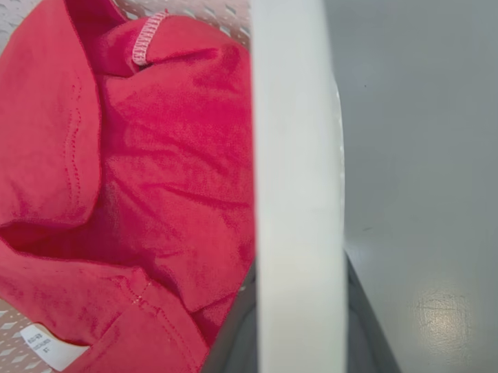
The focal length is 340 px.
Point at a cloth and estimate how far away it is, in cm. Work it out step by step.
Location: (107, 176)
Edges: (54, 334), (181, 16)
Apparent size = √((181 - 54)² + (334 - 16)²) = 342 px
Physical size ≈ 16.8 cm
Depth = focal length × physical size / apparent size = 340 × 16.8 / 342 = 16.7 cm
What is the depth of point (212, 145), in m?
0.154
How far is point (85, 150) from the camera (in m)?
0.150
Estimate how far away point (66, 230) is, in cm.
15.7
